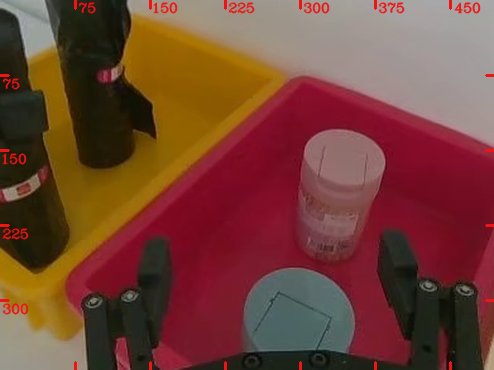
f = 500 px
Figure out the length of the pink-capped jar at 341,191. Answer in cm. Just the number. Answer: 8.9
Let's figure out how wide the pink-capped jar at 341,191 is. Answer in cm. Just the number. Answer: 4.6
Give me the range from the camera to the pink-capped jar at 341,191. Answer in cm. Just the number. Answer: 28.8
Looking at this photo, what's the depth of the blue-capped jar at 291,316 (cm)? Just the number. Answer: 21.9
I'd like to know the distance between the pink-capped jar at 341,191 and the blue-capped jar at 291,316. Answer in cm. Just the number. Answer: 9.1
